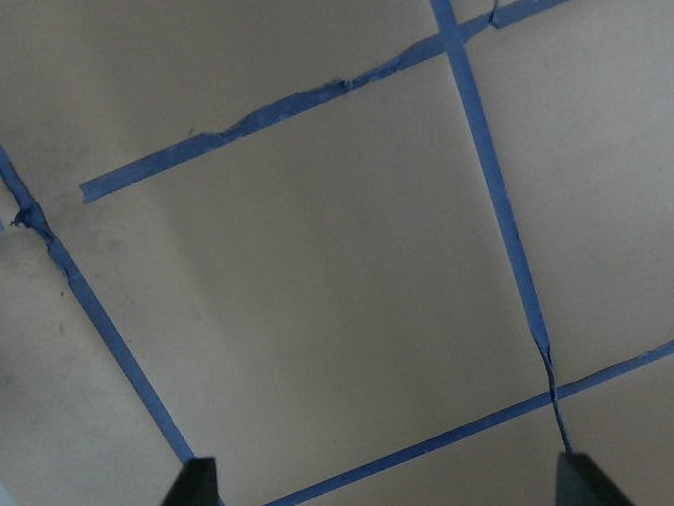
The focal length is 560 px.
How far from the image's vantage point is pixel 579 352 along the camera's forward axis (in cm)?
36.3

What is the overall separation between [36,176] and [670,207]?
0.363 metres

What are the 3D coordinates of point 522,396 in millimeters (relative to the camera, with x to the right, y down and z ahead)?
(124, 96, 369)

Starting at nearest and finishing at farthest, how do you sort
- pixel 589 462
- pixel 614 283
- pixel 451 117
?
pixel 589 462 → pixel 451 117 → pixel 614 283

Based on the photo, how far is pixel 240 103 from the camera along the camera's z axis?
292 mm

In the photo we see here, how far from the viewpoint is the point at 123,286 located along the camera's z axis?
31.7cm

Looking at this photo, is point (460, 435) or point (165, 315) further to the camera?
point (460, 435)

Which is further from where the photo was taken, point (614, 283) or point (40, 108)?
point (614, 283)

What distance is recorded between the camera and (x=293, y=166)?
30.5cm

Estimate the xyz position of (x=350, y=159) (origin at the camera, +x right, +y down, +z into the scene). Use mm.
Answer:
(7, -52, 307)

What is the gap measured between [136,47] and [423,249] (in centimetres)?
18.7

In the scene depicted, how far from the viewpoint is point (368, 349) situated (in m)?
0.346

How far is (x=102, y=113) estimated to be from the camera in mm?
287

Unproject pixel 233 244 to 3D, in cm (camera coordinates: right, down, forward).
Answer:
(-5.8, -0.5, 31.6)

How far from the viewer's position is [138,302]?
0.321 meters

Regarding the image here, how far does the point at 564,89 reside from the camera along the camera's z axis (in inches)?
12.04

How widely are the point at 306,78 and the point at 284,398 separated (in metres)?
0.194

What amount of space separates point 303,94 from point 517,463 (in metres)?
0.289

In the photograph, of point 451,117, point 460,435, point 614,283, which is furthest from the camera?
point 460,435

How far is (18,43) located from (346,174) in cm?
17.4

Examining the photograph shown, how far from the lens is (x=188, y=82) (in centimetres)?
28.6

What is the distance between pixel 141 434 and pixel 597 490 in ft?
0.976

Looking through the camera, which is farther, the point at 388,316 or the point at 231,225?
the point at 388,316
